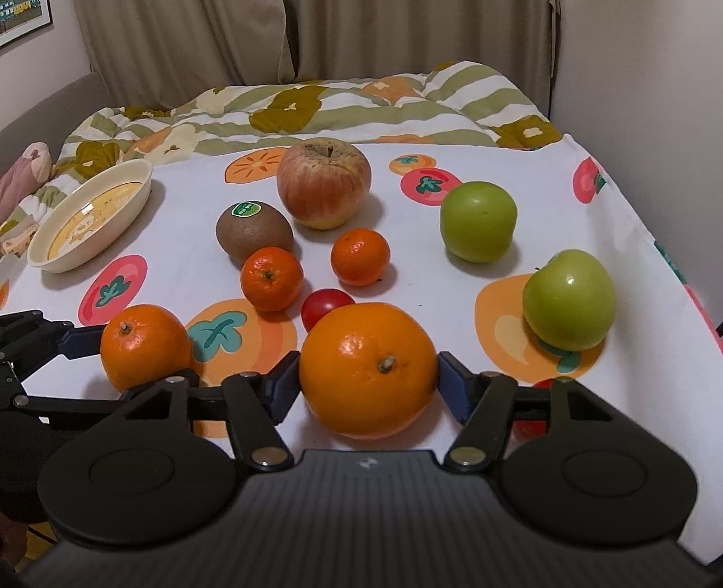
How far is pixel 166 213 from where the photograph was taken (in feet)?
0.99

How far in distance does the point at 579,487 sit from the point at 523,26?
146.8 cm

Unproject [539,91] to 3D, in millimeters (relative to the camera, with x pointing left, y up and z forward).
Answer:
(-700, 757, 1083)

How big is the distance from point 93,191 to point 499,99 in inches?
38.90

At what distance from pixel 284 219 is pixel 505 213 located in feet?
0.48

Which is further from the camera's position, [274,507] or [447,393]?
[447,393]

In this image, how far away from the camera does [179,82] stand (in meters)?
1.23

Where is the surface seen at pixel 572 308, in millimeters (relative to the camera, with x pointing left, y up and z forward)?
(-103, -15, 147)

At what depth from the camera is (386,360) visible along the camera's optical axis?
0.12 meters

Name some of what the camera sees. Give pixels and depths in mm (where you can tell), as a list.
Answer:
- red apple (323, 183): 216 mm
- striped quilt (316, 109): 836 mm
- stickered kiwi (254, 233): 214 mm
- cherry tomato (326, 305)

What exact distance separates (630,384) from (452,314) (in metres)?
0.12

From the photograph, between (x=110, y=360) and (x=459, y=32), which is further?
(x=459, y=32)

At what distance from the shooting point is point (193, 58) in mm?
1098

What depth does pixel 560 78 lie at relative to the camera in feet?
3.19

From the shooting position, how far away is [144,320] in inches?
6.14

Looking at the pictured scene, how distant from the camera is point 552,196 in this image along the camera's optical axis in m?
0.27

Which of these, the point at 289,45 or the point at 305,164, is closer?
the point at 305,164

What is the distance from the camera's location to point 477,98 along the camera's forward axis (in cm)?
86.1
